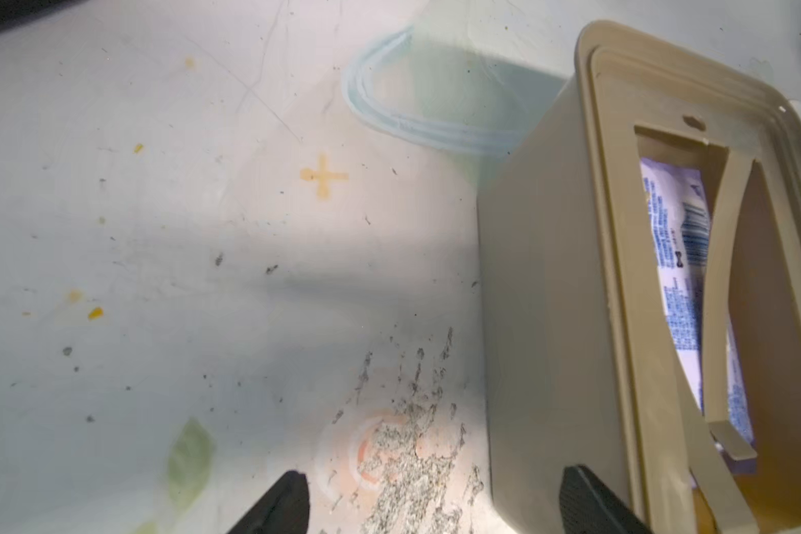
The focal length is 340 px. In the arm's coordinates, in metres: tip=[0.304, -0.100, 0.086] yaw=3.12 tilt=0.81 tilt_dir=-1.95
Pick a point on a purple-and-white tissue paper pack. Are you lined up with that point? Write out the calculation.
Purple-and-white tissue paper pack: at (673, 268)
Spot straight below the gripper: (381, 435)
Gap right in the picture: about 0.102 m
Gap up in the picture: about 0.064 m
Picture right, in the arm's axes = (cos(yaw), sin(yaw)) = (cos(3.12), sin(3.12)) = (-1.000, 0.022)
Picture up, in the arm's axes = (-sin(yaw), cos(yaw)) = (-0.022, -1.000)
Move = gap right * picture right + gap up * picture up = 0.102 * (-1.000, 0.022) + 0.064 * (-0.022, -1.000) = (-0.103, -0.062) m
Target = tip + move = (0.304, -0.100) + (-0.103, -0.062) = (0.201, -0.162) m
Length of the move = sqrt((-0.103)^2 + (-0.062)^2) = 0.120 m
Lined up (within 0.02 m)? 0.120 >= 0.02, so no
